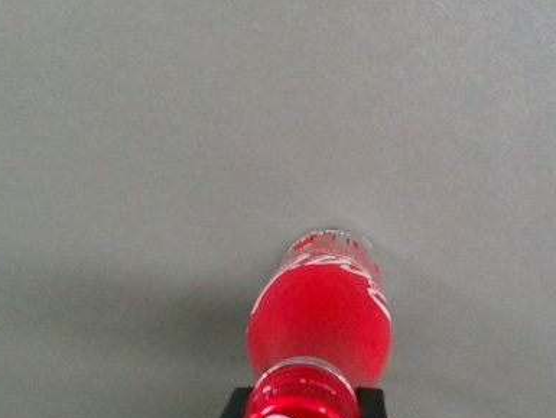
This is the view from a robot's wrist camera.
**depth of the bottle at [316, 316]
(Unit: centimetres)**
about 16.2 cm

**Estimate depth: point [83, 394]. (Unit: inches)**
about 12.9 in

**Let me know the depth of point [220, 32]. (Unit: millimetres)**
about 293 mm

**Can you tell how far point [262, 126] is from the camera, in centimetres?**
about 29.6 cm

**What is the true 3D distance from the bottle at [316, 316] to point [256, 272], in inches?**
about 5.7 in

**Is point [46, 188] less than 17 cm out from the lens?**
no

